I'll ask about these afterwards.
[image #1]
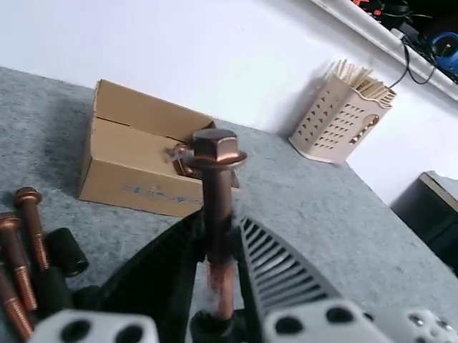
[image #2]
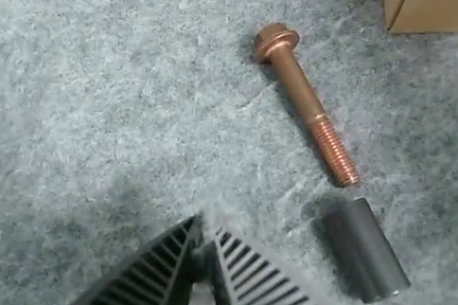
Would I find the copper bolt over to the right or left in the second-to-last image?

left

